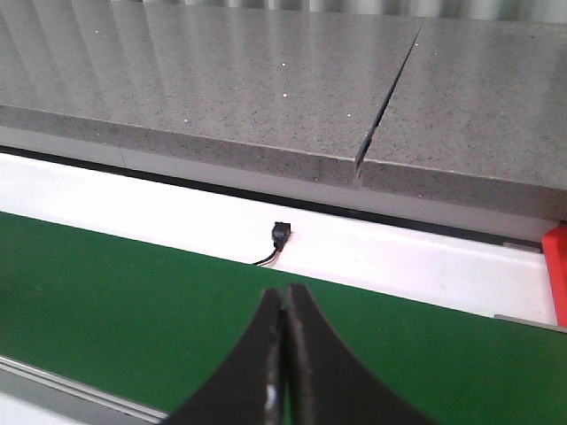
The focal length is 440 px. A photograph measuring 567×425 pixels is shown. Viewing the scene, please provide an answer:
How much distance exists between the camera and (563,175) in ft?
1.495

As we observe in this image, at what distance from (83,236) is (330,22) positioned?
28.01 inches

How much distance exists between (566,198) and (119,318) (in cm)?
44.1

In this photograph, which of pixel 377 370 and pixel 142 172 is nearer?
pixel 377 370

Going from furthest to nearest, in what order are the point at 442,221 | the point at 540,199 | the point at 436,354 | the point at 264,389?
the point at 442,221
the point at 540,199
the point at 436,354
the point at 264,389

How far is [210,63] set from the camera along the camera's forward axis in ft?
2.533

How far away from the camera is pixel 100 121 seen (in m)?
0.613

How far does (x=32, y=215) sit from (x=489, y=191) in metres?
0.579

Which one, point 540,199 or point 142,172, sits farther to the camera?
point 142,172

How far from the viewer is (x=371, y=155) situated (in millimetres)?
504

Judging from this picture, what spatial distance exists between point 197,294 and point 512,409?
25.2 centimetres

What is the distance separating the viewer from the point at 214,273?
0.403m

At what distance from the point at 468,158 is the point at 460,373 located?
259 millimetres

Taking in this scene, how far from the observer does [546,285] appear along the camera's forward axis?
0.461m

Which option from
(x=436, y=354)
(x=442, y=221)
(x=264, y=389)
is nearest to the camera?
(x=264, y=389)

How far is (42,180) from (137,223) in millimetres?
208

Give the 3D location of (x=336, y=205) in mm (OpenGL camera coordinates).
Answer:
(73, -4, -572)

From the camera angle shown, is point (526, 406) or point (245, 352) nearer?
point (245, 352)

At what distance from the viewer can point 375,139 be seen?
53.3 centimetres

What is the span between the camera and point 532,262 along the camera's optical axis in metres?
0.489

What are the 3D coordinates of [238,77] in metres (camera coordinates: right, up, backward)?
(-0.069, 0.204, -0.713)

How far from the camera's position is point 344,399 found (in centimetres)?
6.6

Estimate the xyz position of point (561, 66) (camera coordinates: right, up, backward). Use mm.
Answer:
(441, 214, -692)
